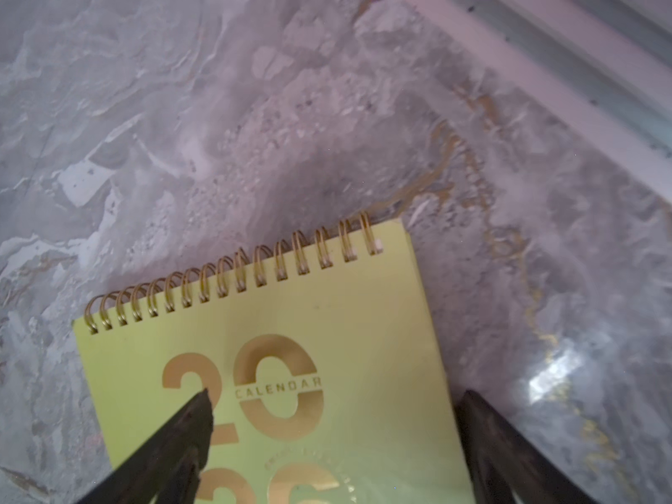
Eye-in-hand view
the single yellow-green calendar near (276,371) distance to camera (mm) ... 101
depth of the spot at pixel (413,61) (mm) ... 93
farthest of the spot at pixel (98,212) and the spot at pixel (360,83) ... spot at pixel (98,212)
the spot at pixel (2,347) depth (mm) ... 171
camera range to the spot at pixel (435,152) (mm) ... 93
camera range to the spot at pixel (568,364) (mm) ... 89
